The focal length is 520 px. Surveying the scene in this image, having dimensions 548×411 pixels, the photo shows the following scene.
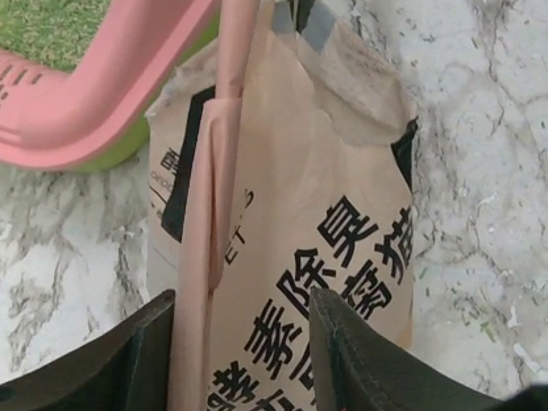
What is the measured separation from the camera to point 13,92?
1.137 ft

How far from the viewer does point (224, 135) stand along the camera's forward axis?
0.14 metres

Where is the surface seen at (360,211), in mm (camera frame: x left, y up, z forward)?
(-33, -2, 200)

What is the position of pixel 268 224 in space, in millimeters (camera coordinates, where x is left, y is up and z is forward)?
(2, -7, 179)

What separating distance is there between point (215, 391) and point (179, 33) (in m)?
0.26

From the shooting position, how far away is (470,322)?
36.1cm

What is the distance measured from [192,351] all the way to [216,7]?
0.30m

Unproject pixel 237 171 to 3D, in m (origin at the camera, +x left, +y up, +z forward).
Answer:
(0.012, 0.011, 0.168)

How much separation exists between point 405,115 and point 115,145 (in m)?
0.24

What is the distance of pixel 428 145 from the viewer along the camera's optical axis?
1.323 ft

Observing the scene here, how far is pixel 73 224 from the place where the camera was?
41.3 centimetres

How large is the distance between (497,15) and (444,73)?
69mm

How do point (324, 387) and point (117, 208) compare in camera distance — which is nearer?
point (324, 387)

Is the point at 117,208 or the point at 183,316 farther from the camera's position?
the point at 117,208

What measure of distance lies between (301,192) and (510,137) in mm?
278

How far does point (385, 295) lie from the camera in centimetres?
21.4

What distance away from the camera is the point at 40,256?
40.8 centimetres

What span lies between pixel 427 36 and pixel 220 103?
13.38 inches

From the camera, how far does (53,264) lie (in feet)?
1.33

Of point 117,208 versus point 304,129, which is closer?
point 304,129

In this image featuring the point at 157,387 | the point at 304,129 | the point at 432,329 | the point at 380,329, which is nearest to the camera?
the point at 157,387

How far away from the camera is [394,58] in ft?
1.41

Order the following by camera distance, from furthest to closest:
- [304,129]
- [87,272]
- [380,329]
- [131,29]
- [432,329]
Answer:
[87,272], [432,329], [131,29], [380,329], [304,129]
